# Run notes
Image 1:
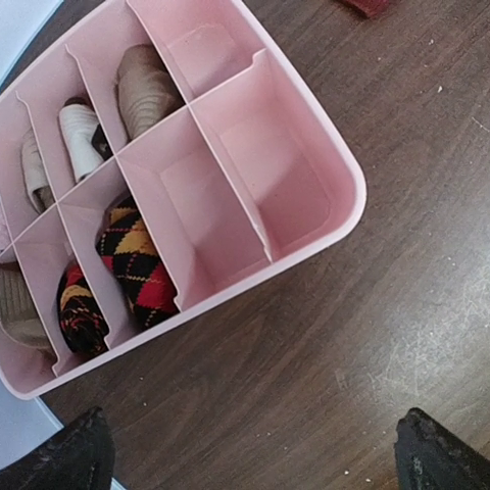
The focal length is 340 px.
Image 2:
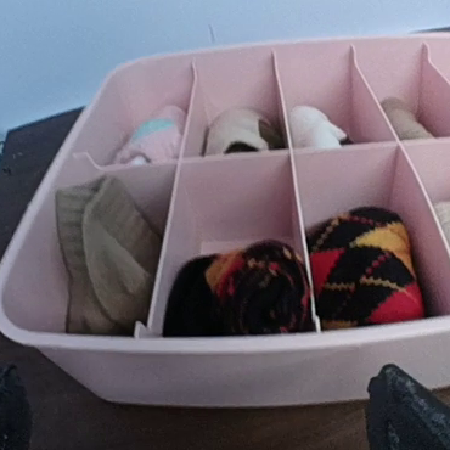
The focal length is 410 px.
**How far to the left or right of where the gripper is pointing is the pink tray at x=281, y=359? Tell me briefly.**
From here, 26 millimeters right.

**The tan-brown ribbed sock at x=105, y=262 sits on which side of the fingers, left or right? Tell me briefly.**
Looks like left.

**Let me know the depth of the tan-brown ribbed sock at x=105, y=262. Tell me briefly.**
Around 166 millimeters.

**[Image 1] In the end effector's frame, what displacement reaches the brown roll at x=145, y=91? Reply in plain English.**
81 millimeters left, 104 millimeters up and 194 millimeters forward from the fingertips.

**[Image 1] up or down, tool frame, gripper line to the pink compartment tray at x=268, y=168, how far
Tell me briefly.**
Looks like 41 millimeters up.

